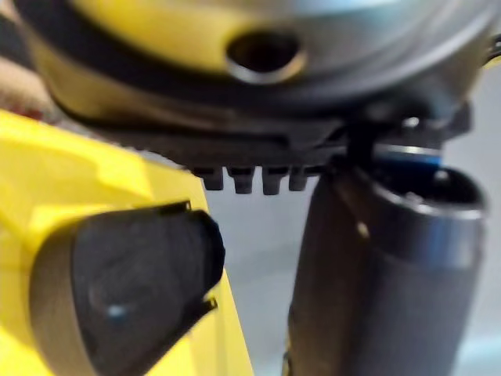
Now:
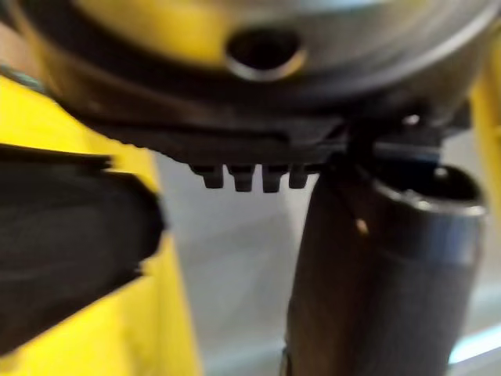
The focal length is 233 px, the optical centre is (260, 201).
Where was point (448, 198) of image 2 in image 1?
on the gripper
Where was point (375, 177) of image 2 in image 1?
on the gripper
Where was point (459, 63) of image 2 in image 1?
on the gripper
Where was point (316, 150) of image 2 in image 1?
on the gripper
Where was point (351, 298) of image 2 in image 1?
on the gripper
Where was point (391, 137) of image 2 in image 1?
on the gripper
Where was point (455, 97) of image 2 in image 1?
on the gripper
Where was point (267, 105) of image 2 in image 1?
on the gripper
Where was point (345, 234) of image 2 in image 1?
on the gripper
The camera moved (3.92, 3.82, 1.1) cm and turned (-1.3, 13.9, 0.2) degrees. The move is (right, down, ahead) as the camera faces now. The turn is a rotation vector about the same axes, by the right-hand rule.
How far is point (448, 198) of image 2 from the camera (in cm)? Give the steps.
Match in image 1: it moves with the camera, so can't triangulate
Depth by eye ≈ 4.8 cm
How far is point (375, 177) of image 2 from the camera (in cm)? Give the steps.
Match in image 1: it moves with the camera, so can't triangulate
Depth by eye ≈ 4.8 cm
